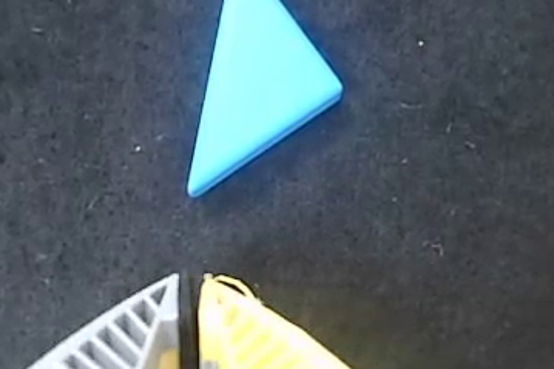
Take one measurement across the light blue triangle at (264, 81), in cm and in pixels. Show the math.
Physical span ≈ 2.4 cm
Opposite edges: (209, 71), (341, 97)
Span in pixels = √((341 − 209)² + (97 − 71)²) = 135 px
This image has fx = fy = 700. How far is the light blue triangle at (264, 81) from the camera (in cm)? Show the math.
Distance = focal length × physical span / span in pixels = 700 × 2.4 / 135 = 12.4 cm
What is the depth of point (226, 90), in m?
0.127
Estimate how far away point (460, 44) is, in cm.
13.2
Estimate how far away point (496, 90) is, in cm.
13.1
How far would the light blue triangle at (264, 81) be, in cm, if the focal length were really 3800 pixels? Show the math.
Distance = focal length × physical span / span in pixels = 3800 × 2.4 / 135 = 67.6 cm
